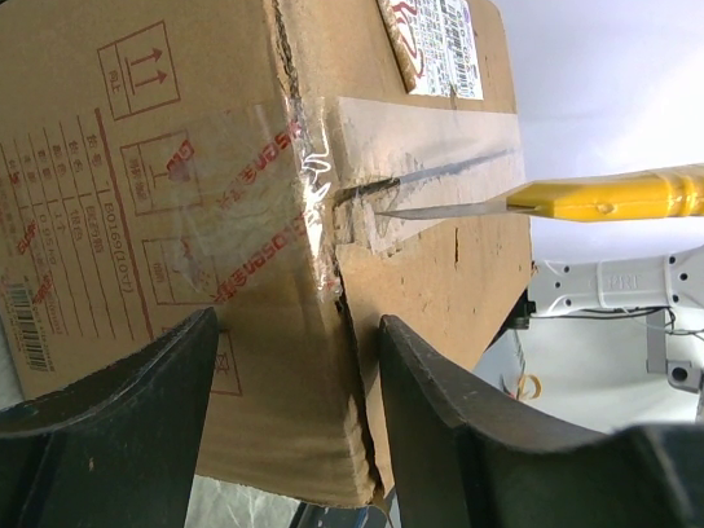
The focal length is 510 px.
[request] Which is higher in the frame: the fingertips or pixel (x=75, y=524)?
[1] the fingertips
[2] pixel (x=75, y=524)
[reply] 1
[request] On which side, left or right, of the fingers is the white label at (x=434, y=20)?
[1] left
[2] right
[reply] 2
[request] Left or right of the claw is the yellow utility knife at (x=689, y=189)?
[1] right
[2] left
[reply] 1
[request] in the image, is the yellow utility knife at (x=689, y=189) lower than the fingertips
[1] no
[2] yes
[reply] 1
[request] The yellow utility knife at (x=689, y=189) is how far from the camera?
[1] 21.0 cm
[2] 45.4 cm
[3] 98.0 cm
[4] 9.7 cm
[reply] 4
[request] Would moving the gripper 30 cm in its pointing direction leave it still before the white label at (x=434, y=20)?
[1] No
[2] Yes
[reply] 1
